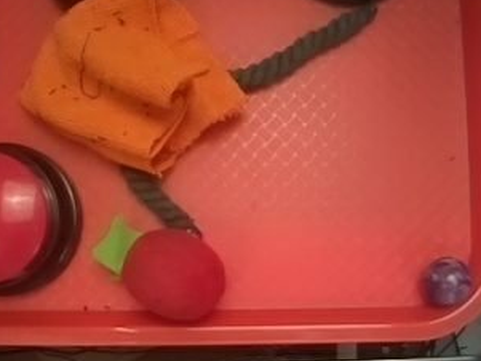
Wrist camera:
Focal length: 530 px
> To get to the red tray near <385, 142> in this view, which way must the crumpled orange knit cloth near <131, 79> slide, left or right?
right
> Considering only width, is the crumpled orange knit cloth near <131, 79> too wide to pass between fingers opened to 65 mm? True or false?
true
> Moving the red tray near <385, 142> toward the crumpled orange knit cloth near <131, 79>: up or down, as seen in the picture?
up
